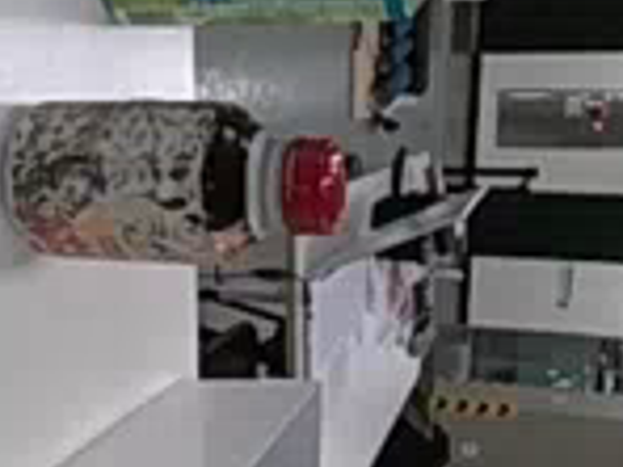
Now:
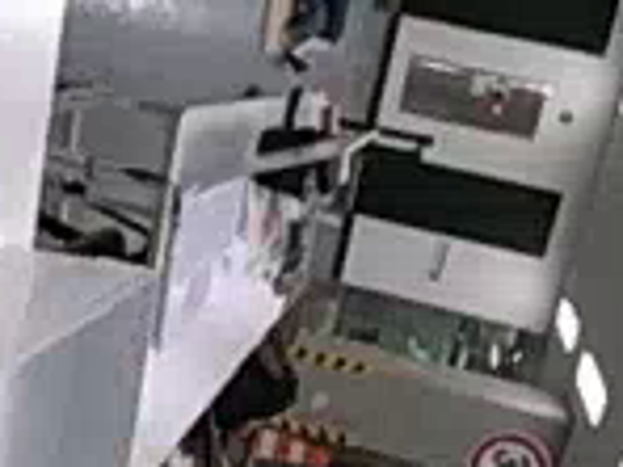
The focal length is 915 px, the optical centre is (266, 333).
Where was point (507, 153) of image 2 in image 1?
[616, 167]
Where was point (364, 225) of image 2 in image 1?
[481, 265]
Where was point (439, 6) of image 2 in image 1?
[518, 37]
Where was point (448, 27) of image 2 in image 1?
[530, 55]
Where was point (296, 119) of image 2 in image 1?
[403, 185]
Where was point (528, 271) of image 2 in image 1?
out of view
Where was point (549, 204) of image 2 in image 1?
out of view
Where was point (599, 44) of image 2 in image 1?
out of view
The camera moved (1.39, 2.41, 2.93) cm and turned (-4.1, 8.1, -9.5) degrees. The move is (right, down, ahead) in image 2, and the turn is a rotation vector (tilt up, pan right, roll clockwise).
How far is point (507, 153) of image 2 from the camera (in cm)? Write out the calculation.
Match in image 1: (616, 167)
Lens distortion: small
With the camera's turn undone = (616, 167) rotated by (4.1, -8.1, 9.5) degrees = (505, 156)
Disparity in y = 156 - 153 = 3 px, too small to triangulate
Depth: about 1087.1 cm
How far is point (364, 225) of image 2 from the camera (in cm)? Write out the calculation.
Match in image 1: (481, 265)
Lens distortion: small
With the camera's turn undone = (481, 265) rotated by (4.1, -8.1, 9.5) degrees = (363, 227)
Disparity in y = 227 - 225 = 2 px, too small to triangulate
Depth: about 1156.3 cm
